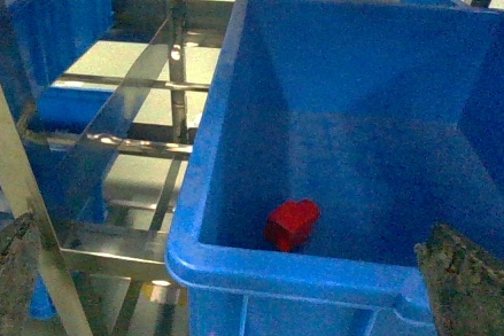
width of the red block seen at (292, 224) in scene ... 2.4 inches
the red block seen at (292, 224) distance from lens ... 17.7 inches
